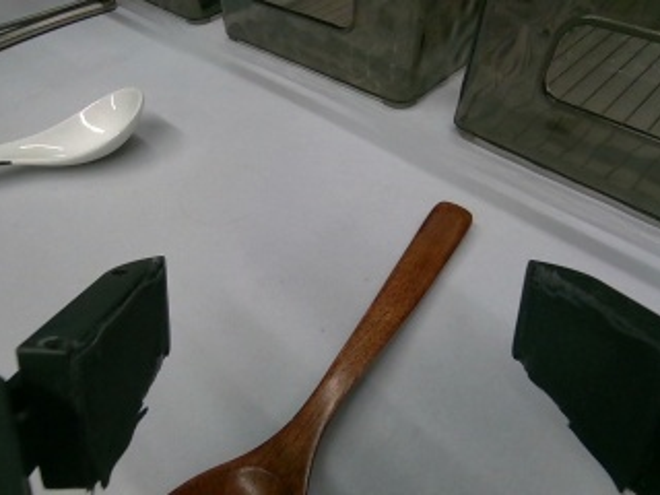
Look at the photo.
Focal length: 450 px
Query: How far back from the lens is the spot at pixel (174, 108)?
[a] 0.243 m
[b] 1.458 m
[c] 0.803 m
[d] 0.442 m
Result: a
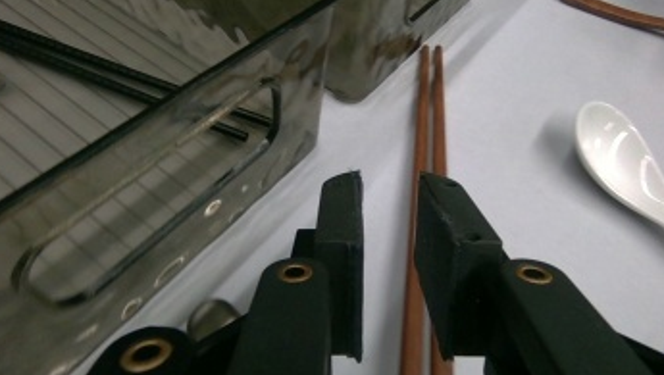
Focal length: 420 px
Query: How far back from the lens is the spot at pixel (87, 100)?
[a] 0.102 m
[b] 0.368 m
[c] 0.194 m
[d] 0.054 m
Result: c
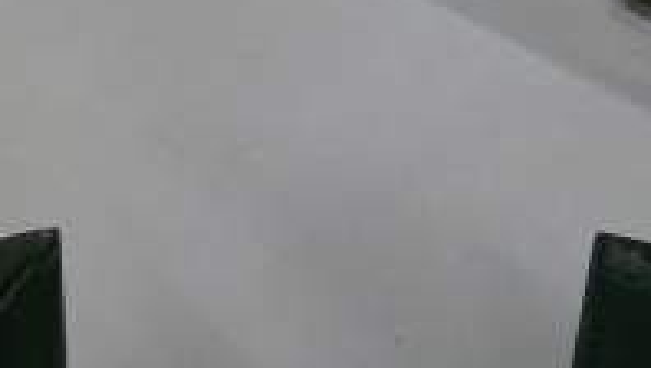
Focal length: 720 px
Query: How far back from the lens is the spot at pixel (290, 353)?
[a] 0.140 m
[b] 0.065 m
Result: a
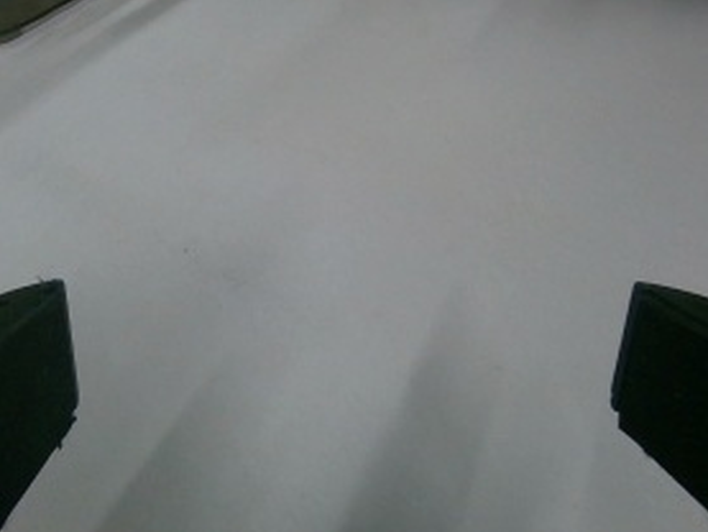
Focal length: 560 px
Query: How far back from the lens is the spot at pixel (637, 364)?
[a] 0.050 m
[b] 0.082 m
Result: b
